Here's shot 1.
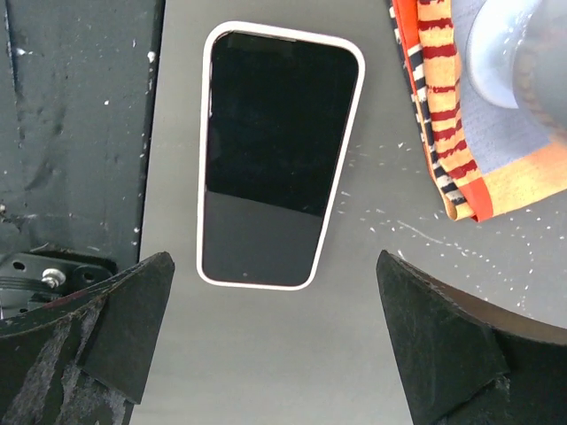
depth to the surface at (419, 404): 4.2 in
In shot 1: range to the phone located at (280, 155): 7.3 in
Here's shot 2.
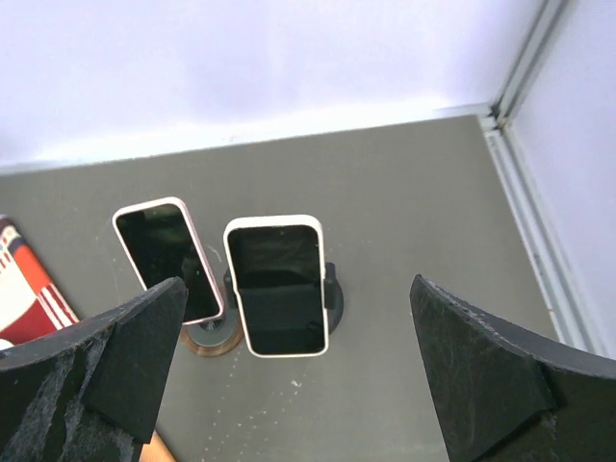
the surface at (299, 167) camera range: 24.2 in
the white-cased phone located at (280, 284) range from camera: 12.4 in
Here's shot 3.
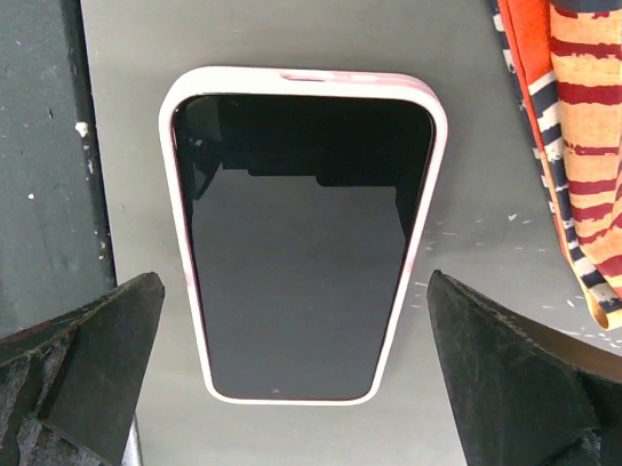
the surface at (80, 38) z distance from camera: 4.4 in
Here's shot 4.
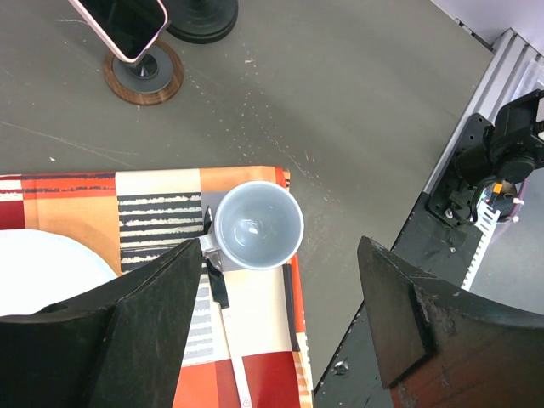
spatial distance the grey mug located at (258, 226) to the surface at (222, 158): 4.1 in
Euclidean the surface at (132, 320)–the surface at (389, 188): 17.4 in
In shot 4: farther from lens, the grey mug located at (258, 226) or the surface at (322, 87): The surface at (322, 87)
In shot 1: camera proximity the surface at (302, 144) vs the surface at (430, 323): The surface at (430, 323)
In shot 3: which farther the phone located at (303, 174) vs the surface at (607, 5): The phone located at (303, 174)
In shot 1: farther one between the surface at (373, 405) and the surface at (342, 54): The surface at (373, 405)
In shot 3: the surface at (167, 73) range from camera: 4.6 in
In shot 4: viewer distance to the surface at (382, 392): 16.0 in
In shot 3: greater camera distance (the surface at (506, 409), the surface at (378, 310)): The surface at (378, 310)
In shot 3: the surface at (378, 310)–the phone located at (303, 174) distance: 2.6 in
